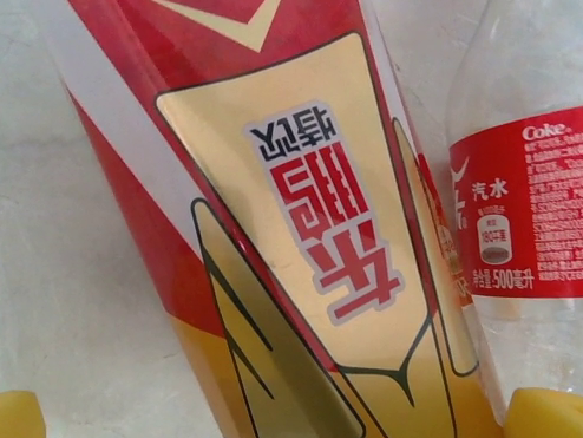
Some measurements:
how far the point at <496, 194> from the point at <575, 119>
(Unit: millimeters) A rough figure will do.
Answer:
around 24 mm
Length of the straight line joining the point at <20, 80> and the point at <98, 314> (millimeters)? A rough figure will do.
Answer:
around 70 mm
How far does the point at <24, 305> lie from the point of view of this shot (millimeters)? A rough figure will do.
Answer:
around 122 mm
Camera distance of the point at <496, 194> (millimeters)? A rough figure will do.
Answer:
around 120 mm
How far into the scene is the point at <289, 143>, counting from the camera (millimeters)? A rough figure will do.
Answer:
around 77 mm
